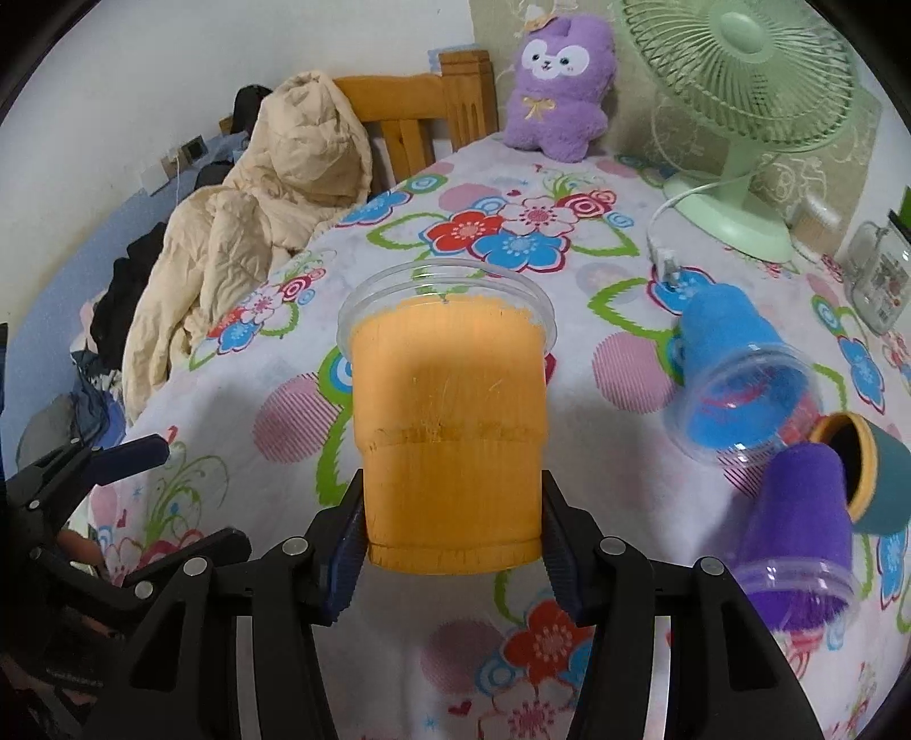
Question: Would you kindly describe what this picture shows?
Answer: A black gripper holds an orange-yellow cup above a flower-patterned tablecloth, with other colourful cups, a light green fan and a purple plush toy on the table and a cream-coloured padded garment or blanket behind it.

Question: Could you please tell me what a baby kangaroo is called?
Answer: A baby kangaroo is called a joey.

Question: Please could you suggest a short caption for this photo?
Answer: Gripper at work over a floral tablecloth

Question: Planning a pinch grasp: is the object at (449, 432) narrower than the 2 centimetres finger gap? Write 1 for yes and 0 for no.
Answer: 0

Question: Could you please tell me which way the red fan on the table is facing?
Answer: The fan on the table is actually light green rather than red, and it faces toward the camera.

